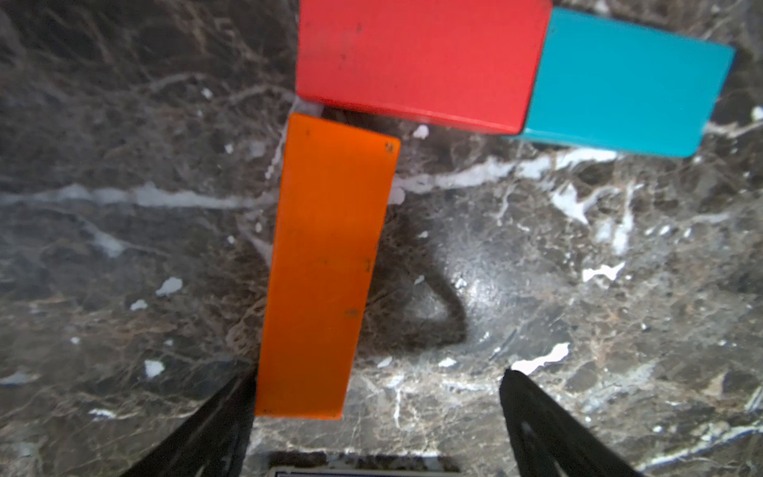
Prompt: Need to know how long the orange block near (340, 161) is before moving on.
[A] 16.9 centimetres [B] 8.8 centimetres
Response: B

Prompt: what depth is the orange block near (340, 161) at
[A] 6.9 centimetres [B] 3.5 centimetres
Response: A

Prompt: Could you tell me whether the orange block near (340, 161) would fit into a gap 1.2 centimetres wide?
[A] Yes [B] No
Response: B

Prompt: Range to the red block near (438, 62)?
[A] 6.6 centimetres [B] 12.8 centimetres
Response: A

